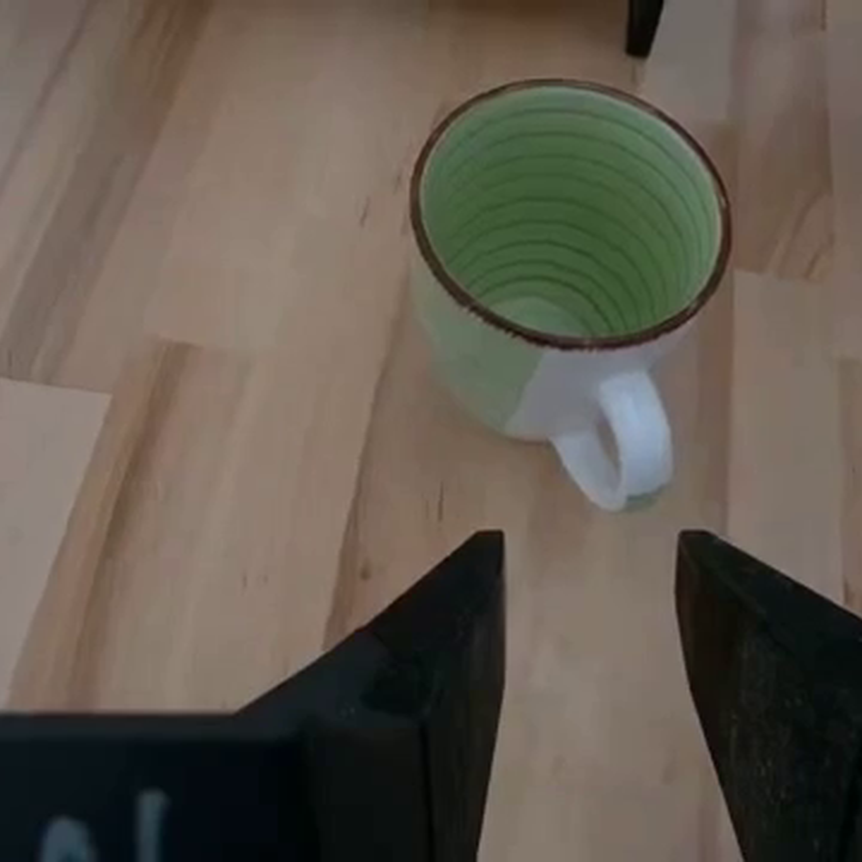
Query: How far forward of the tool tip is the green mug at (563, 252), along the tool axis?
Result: 0.179 m.
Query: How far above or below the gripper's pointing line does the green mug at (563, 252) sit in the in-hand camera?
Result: 0.024 m up.
